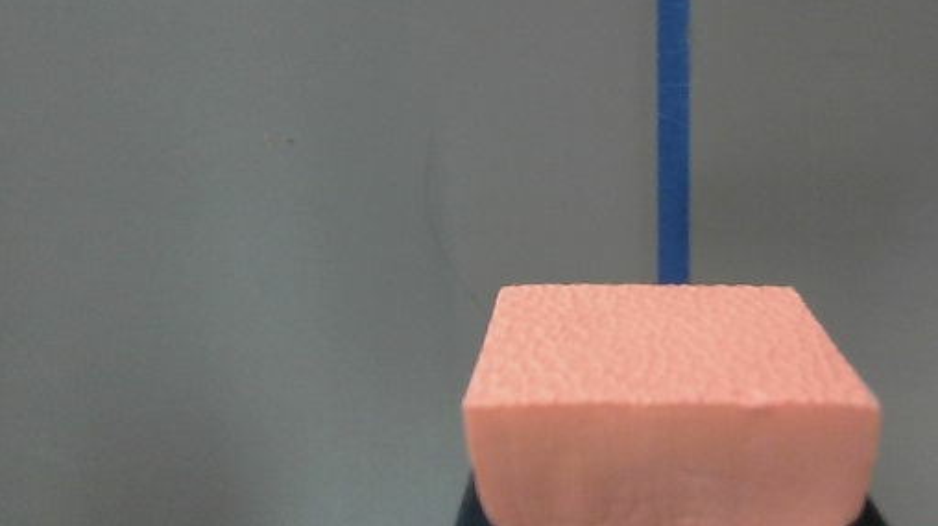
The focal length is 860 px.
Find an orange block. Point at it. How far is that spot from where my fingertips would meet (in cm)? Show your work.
Where the fingertips would meet: pixel (656, 497), depth ≈ 16.0 cm
Orange block: pixel (673, 436), depth ≈ 12.4 cm
Ahead = object depth − fingertip depth = 12.4 − 16.0 = -3.6 cm
Right of the fingertips ≈ 0.0 cm
Down from the fingertips ≈ -2.2 cm
Total distance = √(ahead² + right² + down²) = √((-3.6)² + 0.0² + (-2.2)²) = 4.2 cm
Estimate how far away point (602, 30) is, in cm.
26.1
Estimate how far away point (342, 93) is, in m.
0.269
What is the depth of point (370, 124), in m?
0.269
